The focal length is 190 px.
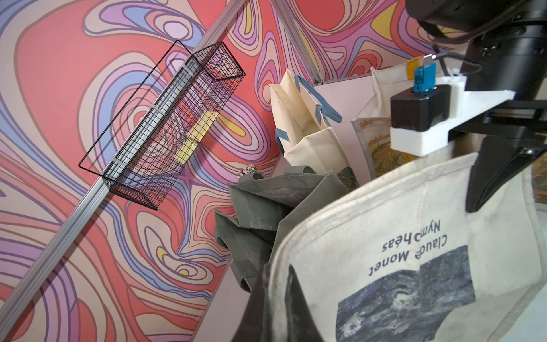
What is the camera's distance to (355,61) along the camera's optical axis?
799mm

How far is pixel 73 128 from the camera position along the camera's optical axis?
1.379 feet

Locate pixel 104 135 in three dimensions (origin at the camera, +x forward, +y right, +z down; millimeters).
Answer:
(460, -409, -74)

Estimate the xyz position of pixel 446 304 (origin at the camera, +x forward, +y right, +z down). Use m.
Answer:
(0.215, 0.194, 0.144)

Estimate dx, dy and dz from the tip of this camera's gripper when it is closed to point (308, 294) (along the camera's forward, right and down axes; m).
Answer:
(0.028, 0.021, 0.025)

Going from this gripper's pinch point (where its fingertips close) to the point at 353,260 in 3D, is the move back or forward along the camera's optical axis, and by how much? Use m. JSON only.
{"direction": "forward", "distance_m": 0.043}

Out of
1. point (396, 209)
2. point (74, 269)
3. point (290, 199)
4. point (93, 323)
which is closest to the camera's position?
point (396, 209)

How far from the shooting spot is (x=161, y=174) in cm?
55.1

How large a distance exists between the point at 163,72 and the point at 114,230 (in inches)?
16.22

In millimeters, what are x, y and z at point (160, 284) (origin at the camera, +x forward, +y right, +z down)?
(581, -349, 331)

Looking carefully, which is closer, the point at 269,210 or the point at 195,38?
the point at 269,210

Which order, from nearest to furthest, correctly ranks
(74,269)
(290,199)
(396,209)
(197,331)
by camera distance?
(396,209), (290,199), (74,269), (197,331)

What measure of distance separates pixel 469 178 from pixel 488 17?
0.12 metres

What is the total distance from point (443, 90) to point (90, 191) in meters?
0.61

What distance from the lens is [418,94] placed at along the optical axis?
0.15 m

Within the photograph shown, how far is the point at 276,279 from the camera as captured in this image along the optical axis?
82 millimetres

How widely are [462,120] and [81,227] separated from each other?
0.65 meters

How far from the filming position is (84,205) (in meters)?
0.42

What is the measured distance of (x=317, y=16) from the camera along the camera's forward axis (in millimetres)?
717

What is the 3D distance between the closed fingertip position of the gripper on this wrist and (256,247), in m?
0.33

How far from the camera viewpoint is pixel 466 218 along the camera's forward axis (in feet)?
0.61

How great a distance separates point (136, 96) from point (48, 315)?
0.50 m

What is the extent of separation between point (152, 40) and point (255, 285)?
637 mm

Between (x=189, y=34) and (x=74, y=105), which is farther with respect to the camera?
(x=189, y=34)

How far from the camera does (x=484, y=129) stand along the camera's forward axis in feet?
0.54

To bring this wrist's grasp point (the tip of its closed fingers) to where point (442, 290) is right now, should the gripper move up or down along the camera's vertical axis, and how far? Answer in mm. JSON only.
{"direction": "down", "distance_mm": 69}

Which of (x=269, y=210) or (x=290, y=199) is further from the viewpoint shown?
(x=269, y=210)
